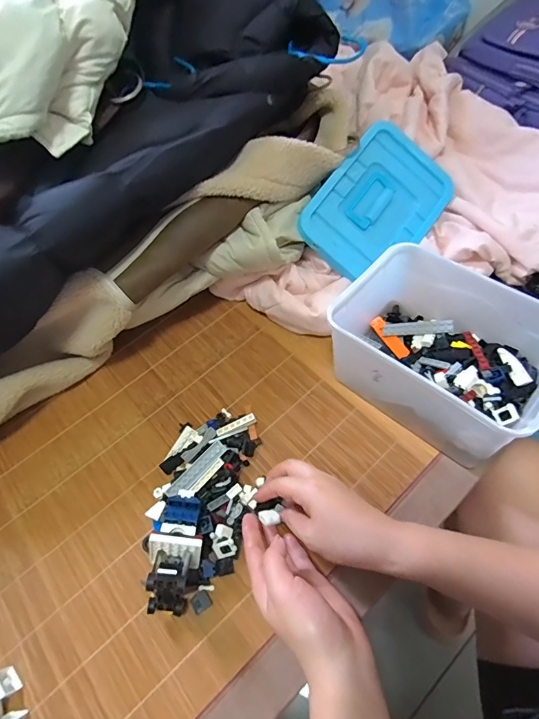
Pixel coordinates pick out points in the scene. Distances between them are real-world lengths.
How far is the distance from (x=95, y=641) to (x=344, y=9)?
1184 mm

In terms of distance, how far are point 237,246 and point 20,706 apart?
497mm

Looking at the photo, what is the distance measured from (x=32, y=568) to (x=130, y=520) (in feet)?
0.34

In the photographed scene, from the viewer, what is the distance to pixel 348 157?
1.755 feet

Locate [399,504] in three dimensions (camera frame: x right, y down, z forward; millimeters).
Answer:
(134, 150, 407)

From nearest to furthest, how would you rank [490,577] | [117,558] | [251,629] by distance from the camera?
[490,577]
[251,629]
[117,558]

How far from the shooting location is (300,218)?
51.7cm

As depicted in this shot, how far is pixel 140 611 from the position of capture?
1.237 ft

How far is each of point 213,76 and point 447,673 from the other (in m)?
0.94

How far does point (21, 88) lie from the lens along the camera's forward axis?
393 mm

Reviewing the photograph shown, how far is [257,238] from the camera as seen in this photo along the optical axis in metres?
0.48

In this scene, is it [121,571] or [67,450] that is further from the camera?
[67,450]

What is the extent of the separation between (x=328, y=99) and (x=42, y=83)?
34.9 centimetres

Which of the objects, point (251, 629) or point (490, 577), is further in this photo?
point (251, 629)

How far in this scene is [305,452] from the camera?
1.471 ft

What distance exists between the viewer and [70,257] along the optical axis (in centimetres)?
41.9

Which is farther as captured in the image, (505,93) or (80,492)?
(505,93)

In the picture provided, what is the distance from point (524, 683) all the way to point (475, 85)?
0.82 metres

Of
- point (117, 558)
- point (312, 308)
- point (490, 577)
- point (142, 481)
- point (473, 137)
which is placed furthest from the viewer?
point (473, 137)

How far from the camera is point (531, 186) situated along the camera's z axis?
535mm

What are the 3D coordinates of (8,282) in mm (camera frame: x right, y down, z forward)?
(-247, -73, 382)

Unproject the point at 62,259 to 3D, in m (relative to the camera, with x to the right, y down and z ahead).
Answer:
(-0.211, -0.102, 0.414)

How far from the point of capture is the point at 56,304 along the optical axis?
0.46m
